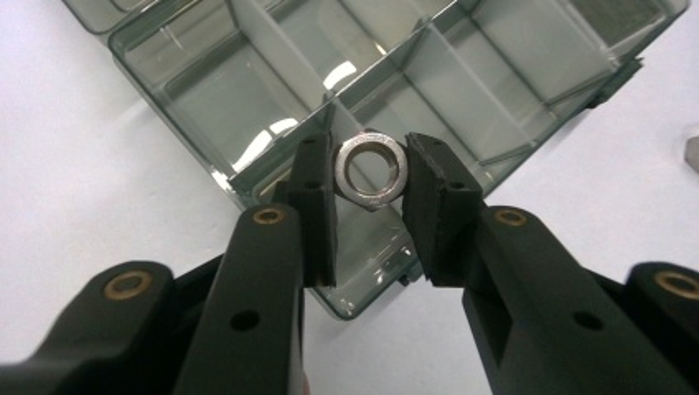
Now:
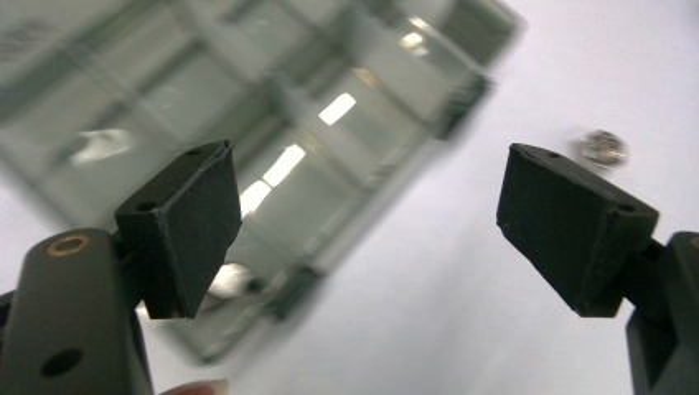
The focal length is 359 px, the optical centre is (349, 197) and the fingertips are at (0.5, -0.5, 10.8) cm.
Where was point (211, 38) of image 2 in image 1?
out of view
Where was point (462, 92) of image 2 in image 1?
[614, 72]
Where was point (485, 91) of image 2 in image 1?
[629, 73]
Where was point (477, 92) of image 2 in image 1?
[621, 74]
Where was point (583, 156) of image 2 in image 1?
[686, 156]
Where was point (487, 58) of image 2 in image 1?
[624, 38]
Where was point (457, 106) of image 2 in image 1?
[604, 86]
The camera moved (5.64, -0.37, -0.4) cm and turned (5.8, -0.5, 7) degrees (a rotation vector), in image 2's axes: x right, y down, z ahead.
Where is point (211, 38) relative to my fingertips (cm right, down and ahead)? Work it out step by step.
Same point in image 1: out of view, so can't triangulate
Estimated depth ≈ 18.2 cm
Right of the camera = (x - centre x) × depth / focal length = (211 - 349) × 18.2 / 359 = -7.0 cm
Down from the camera = (y - centre y) × depth / focal length = (38 - 197) × 18.2 / 359 = -8.1 cm
Offset = (right, down, depth) - fingertips = (-7.0, -8.1, 18.2) - (0.5, -0.5, 10.8) = (-7.5, -7.6, 7.4) cm
Between the fingers? no
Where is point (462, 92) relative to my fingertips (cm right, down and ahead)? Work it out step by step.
Same point in image 1: (614, 72)
Lens distortion: small
Without the rotation = (614, 72) rotated by (-5.8, 0.5, -7) degrees = (595, 81)
Parallax in x = 595 - 462 = 133 px
Pixels from centre = 595 - 349 = 246 px
Depth = (focal length × move right - pixels from centre × move ahead) / parallax = (359 × 5.64 - 246 × (-0.4)) / 133 = (2024.76 - (-98.4)) / 133 = 2123.16 / 133 = 16.0 cm
Right of the camera = (x - centre x) × depth / focal length = (462 - 349) × 16.0 / 359 = 5.0 cm
Down from the camera = (y - centre y) × depth / focal length = (92 - 197) × 16.0 / 359 = -4.7 cm
Offset = (right, down, depth) - fingertips = (5.0, -4.7, 16.0) - (0.5, -0.5, 10.8) = (4.5, -4.2, 5.2) cm
Between the fingers? no
